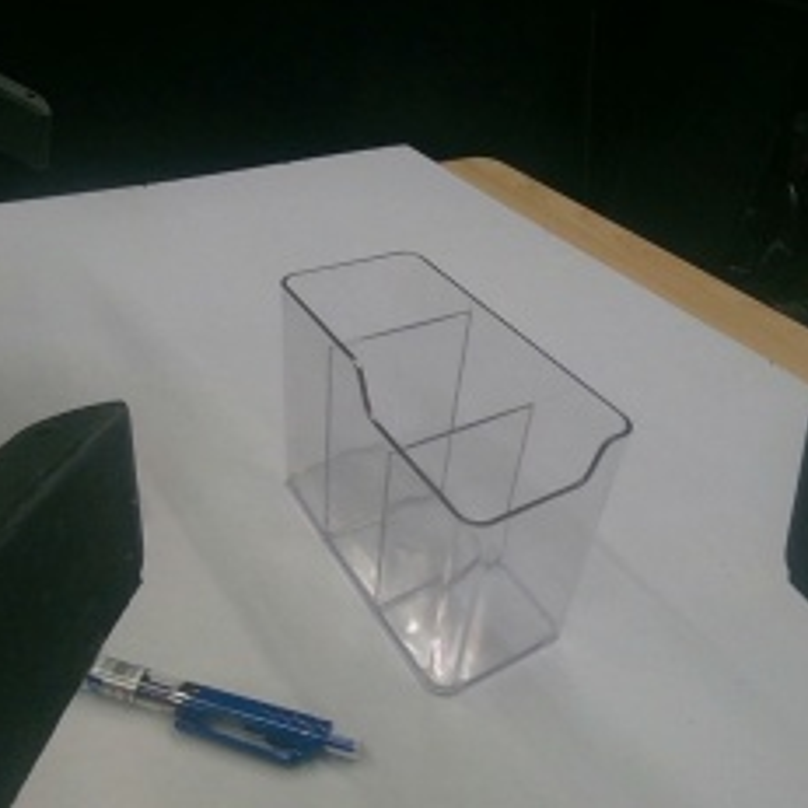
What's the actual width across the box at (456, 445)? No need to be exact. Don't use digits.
one hundred fifty-four millimetres
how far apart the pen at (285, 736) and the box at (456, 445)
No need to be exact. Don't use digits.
one hundred six millimetres
